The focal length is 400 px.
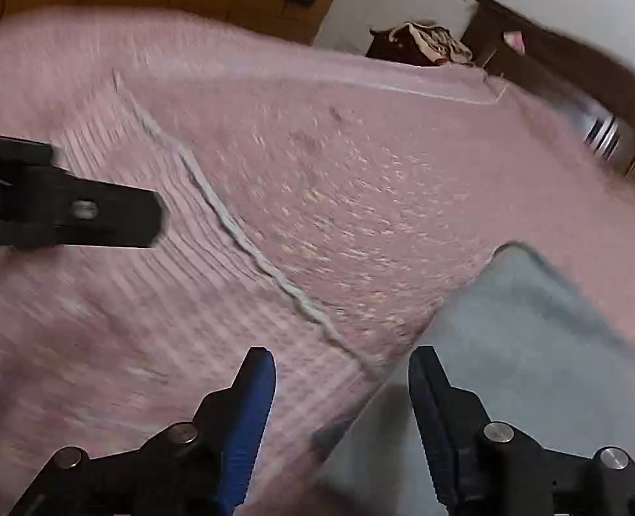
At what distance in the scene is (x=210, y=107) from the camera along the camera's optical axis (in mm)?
418

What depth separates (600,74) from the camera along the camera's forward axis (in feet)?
5.302

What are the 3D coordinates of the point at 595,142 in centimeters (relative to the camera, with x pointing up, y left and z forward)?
(62.5, -147.4, 172.4)

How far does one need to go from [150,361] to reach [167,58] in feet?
1.435

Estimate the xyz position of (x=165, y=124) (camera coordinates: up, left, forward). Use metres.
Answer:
(0.126, 0.147, 0.353)

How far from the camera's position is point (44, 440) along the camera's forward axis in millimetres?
141

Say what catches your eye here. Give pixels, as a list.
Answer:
- grey pants [526,337]

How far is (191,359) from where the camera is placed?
0.201 metres

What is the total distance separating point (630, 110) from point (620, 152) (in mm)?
250

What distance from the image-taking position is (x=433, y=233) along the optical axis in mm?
395

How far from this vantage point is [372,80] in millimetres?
823

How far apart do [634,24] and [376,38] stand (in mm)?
1498

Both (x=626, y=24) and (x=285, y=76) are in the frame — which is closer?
(x=285, y=76)

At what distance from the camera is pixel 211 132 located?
1.225 feet

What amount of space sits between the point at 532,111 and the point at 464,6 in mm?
989

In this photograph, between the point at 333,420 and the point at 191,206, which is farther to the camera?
the point at 191,206

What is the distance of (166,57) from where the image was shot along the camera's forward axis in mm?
466

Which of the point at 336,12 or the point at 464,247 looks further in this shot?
the point at 336,12
